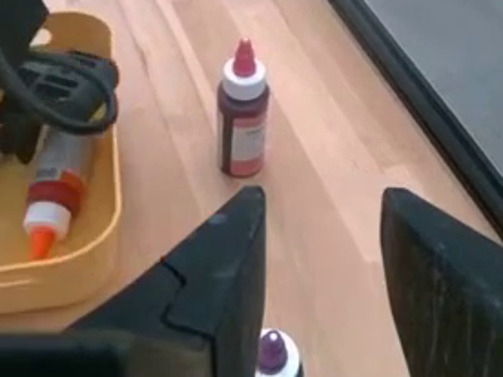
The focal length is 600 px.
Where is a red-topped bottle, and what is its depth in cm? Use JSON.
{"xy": [245, 93], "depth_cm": 37.9}
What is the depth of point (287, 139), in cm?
46.9
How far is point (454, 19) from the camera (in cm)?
191.7
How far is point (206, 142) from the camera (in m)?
0.46
